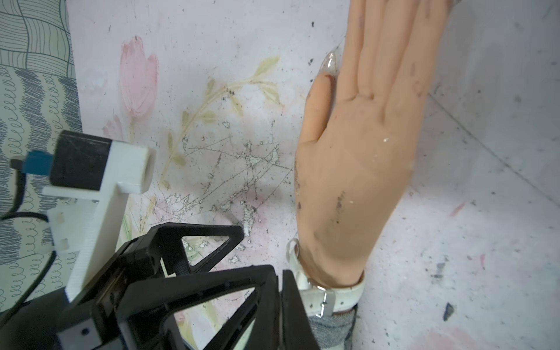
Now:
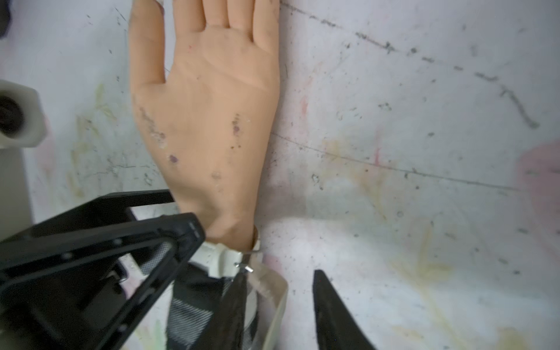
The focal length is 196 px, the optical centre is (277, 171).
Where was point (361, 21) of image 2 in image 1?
out of view
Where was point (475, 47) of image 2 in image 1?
out of view
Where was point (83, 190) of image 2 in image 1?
[187, 160]
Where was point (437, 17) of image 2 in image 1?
out of view
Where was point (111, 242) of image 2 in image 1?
moved
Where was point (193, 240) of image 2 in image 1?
moved
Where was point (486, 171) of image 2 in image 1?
out of view
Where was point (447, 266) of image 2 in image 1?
out of view
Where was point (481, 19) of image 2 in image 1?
out of view
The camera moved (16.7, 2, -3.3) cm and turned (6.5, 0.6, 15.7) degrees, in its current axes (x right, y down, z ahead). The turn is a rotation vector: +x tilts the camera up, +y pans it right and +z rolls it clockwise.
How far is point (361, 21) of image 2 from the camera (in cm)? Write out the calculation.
In image 1: out of view, so can't triangulate
Estimated depth ≈ 9.7 cm
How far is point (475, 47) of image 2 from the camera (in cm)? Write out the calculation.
In image 1: out of view, so can't triangulate
Estimated depth ≈ 8.0 cm
